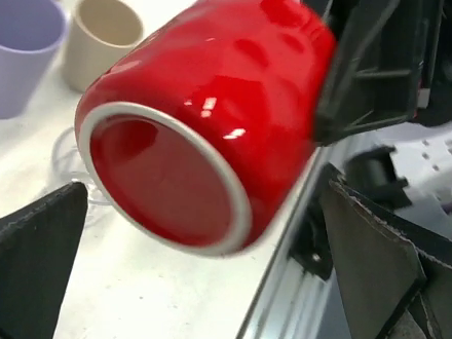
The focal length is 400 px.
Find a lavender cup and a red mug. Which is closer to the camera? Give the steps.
Lavender cup: at (12, 26), depth ≈ 39.2 cm
Red mug: at (194, 128), depth ≈ 12.1 cm
Depths: 12.1 < 39.2
Answer: red mug
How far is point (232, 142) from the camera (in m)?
0.122
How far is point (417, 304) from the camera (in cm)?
7.2
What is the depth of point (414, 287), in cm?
7.3
